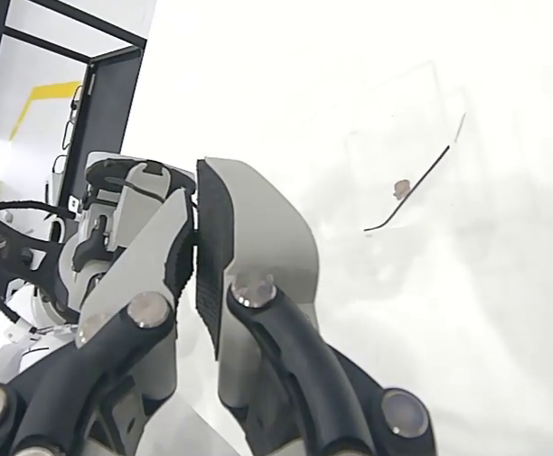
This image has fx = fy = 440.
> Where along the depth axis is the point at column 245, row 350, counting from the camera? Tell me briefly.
The point at column 245, row 350 sits about 8.9 cm away.
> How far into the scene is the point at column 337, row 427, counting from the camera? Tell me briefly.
The camera is 7.1 cm from the point at column 337, row 427.
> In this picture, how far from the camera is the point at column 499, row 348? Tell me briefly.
26.3 cm from the camera.
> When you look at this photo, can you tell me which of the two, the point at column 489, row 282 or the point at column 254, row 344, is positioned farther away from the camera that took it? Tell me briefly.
The point at column 489, row 282 is the more distant one.
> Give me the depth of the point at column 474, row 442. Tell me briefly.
Somewhere near 26.6 cm.
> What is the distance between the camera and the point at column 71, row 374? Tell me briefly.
It's about 7.4 cm away.
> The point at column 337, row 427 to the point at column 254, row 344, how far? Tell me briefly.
That's roughly 2.2 cm.
